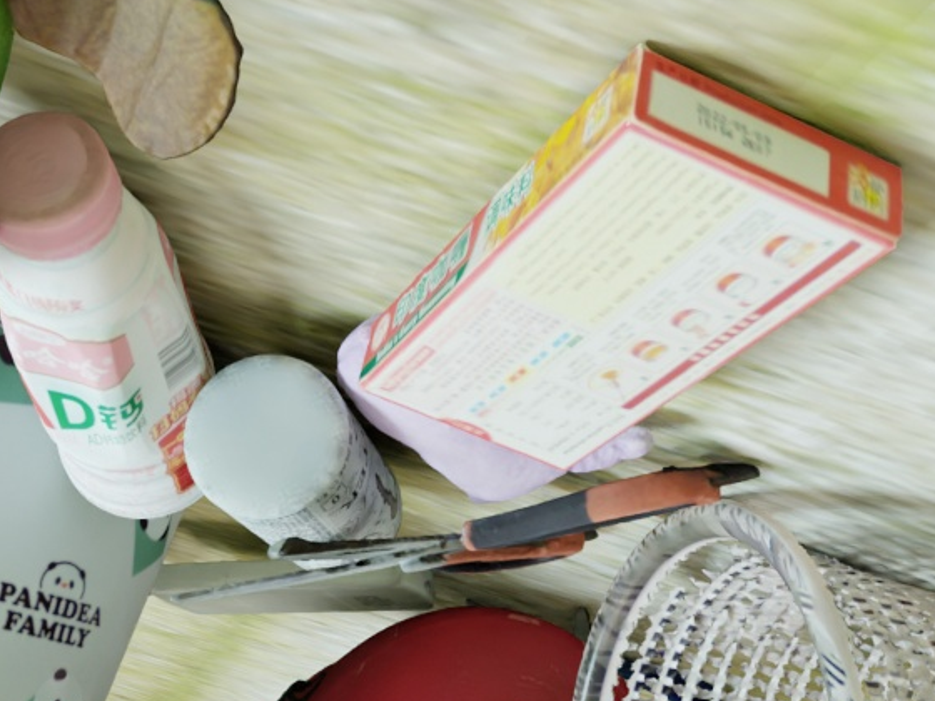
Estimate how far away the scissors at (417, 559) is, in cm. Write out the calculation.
Edges: (153, 593), (755, 477)
Real span across the view: about 23.4 cm
Span in pixels = sqrt((755 - 153)^2 + (593 - 477)^2) = 613 px
Focal length: about 1530 px
Distance = focal length * real span / span in pixels = 1530 * 23.4 / 613 = 58.4 cm
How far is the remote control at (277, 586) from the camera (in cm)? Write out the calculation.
Edges: (153, 586), (431, 586)
Real span across the view: about 14.8 cm
Span in pixels = 431 - 153 = 278 px
Distance = focal length * real span / span in pixels = 1530 * 14.8 / 278 = 81.5 cm
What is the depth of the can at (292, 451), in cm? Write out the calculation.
Edges: (190, 473), (392, 473)
Real span across the view: about 7.7 cm
Span in pixels = 392 - 190 = 202 px
Distance = focal length * real span / span in pixels = 1530 * 7.7 / 202 = 58.3 cm
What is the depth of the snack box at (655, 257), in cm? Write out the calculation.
Edges: (341, 370), (900, 175)
Real span across the view: about 16.4 cm
Span in pixels = sqrt((900 - 341)^2 + (370 - 175)^2) = 592 px
Distance = focal length * real span / span in pixels = 1530 * 16.4 / 592 = 42.4 cm
